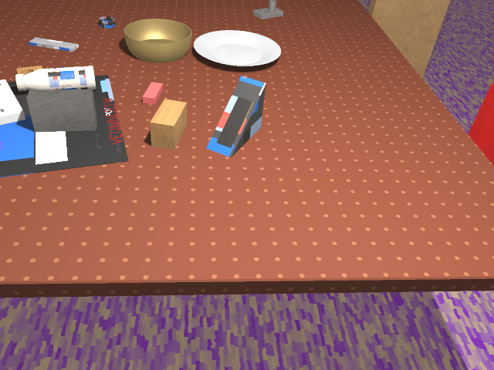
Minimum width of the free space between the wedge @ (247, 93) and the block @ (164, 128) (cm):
5
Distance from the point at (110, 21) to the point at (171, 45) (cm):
27
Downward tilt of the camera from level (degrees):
39
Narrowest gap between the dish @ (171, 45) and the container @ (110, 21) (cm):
10
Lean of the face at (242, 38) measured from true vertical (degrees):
67
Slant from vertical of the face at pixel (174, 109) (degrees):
90
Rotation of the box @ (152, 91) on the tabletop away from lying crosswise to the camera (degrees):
84
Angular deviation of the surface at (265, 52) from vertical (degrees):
68
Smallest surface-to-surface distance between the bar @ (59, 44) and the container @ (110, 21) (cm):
12
